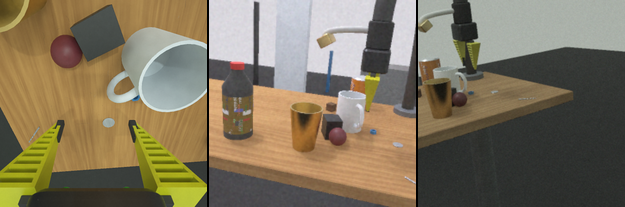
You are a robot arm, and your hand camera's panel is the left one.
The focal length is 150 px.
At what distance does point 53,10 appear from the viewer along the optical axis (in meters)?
0.186

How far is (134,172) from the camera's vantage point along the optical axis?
1.748m

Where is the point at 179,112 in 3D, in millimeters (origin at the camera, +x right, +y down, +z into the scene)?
(150, 19, 297)

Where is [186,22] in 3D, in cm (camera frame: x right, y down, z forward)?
(11.4, -11.2, 20.7)

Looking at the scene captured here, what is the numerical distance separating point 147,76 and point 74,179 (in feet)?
6.007

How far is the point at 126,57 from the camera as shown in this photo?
192 millimetres

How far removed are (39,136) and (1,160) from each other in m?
1.577

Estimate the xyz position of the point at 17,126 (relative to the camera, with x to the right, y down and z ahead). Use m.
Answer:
(-0.174, 0.046, 0.285)

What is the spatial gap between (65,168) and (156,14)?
14.89 inches

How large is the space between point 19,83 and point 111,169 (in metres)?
1.662

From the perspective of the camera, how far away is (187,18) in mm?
204

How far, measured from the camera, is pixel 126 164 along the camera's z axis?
38.0cm

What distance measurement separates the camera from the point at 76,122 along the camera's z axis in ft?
0.955

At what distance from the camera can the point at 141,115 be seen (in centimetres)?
29.3

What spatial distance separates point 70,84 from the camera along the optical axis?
24.4 cm

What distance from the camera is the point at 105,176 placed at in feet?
5.743
